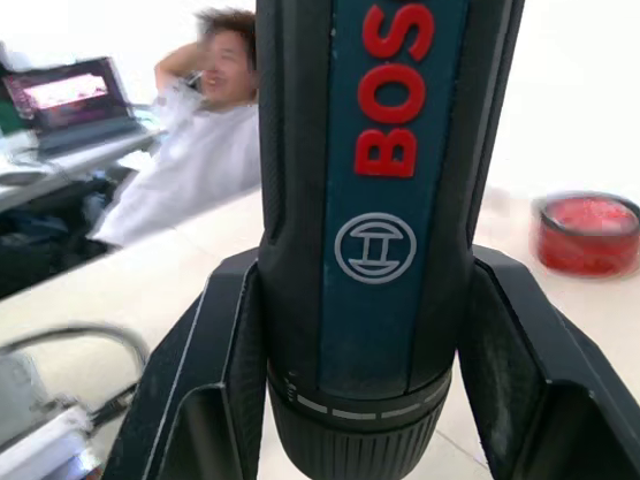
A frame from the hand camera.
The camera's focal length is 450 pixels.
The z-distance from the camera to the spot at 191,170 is 92.8 cm.
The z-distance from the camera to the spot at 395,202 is 6.3 cm.
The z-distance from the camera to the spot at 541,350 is 6.0 cm.
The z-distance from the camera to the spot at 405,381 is 7.7 cm.
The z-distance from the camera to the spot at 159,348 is 6.5 cm.
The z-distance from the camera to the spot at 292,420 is 8.8 cm.
